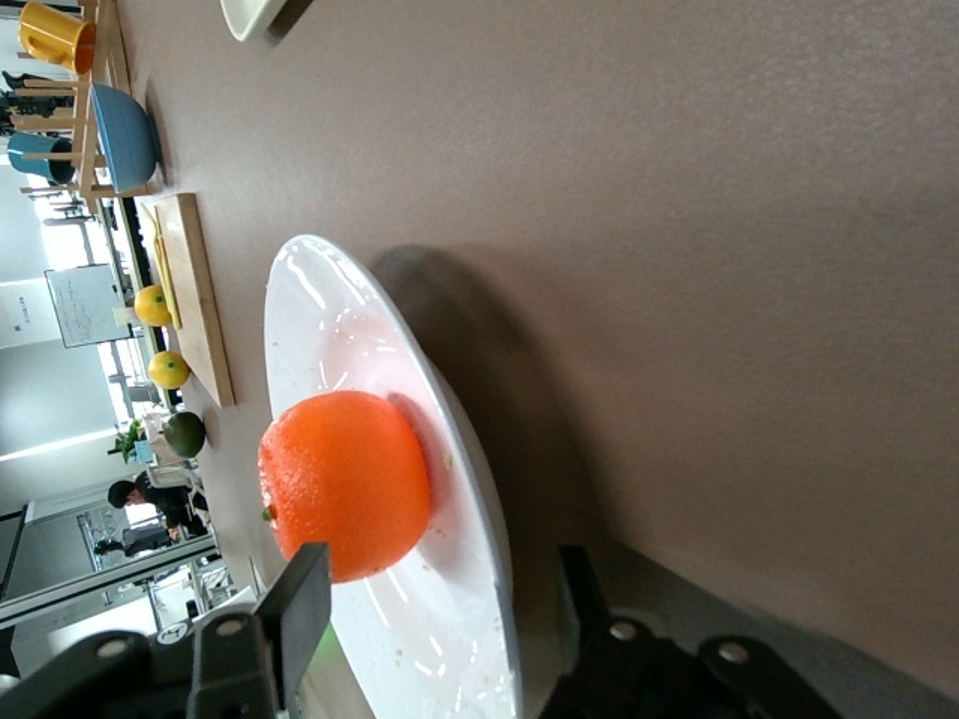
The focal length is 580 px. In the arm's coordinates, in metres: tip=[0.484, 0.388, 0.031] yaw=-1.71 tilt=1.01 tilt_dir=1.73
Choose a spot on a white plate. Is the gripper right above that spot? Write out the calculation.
White plate: at (424, 628)
Going straight down, the gripper lands at: (544, 527)
Error right in the image ≈ -0.065 m
Error up in the image ≈ -0.090 m
Image right, in the arm's axes = (cos(yaw), sin(yaw)) = (cos(-1.71), sin(-1.71)) = (-0.139, -0.990)
Image up, in the arm's axes = (-sin(yaw), cos(yaw)) = (0.990, -0.139)
Move = error right · image right + error up · image up = -0.065 · (-0.139, -0.990) + (-0.090) · (0.990, -0.139) = (-0.080, 0.077) m
Goal = tip + move = (0.484, 0.388) + (-0.080, 0.077) = (0.404, 0.465) m
Length of the move = √((-0.080)² + 0.077²) = 0.111 m
Lined up (within 0.02 m)? 0.111 ≥ 0.02, so no
